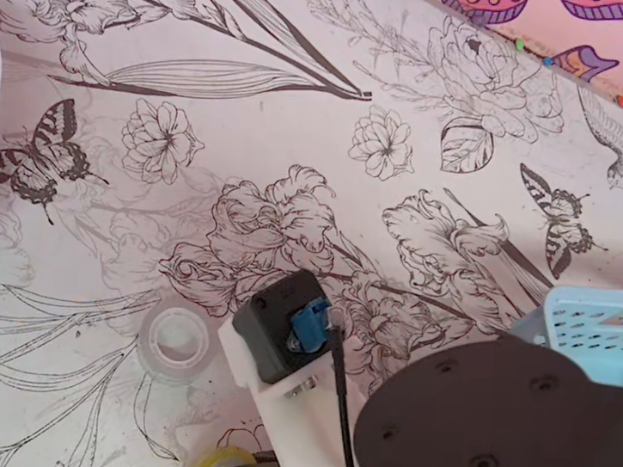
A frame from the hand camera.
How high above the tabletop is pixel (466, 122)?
approximately 0 millimetres
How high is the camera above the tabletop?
approximately 339 millimetres
